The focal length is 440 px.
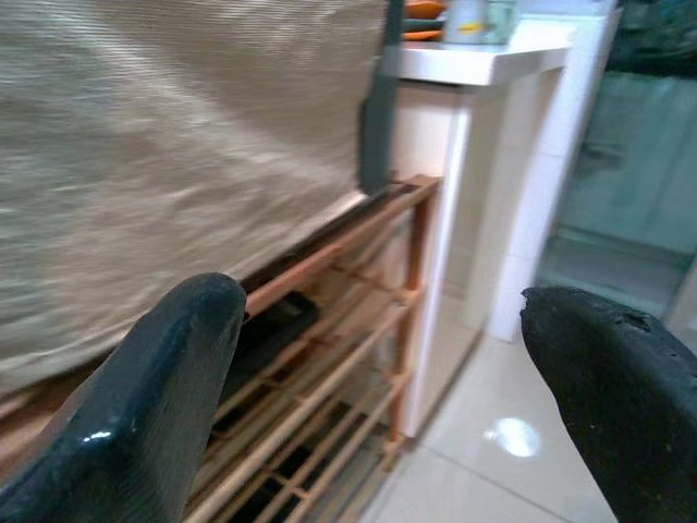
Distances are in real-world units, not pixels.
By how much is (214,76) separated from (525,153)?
2.700 ft

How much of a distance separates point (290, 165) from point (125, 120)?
13.8 centimetres

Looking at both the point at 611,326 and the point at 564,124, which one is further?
the point at 564,124

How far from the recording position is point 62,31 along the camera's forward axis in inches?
7.60

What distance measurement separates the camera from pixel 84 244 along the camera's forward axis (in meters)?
0.229

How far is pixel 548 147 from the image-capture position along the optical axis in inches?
39.61

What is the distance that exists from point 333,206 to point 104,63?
23.8 centimetres

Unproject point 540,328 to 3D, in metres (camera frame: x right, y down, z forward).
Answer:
(0.040, 0.015, 0.093)

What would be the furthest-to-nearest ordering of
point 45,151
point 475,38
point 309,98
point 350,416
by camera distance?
point 475,38
point 350,416
point 309,98
point 45,151

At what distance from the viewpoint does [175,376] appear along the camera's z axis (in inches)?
2.61

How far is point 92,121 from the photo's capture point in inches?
8.38

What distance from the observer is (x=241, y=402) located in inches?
19.58

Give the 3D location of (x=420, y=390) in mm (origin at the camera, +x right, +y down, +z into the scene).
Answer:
(135, 250, 822)

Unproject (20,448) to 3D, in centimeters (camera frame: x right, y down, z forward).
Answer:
(-16.2, 9.5, 21.8)

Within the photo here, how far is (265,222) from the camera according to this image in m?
0.335

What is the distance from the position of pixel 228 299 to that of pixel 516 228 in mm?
1115

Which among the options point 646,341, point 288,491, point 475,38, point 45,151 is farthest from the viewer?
point 475,38

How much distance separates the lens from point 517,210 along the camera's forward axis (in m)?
1.076

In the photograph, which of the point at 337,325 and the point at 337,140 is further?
the point at 337,325

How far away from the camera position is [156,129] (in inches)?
9.45

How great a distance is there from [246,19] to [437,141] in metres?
0.393

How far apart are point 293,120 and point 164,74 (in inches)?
4.49

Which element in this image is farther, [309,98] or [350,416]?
[350,416]
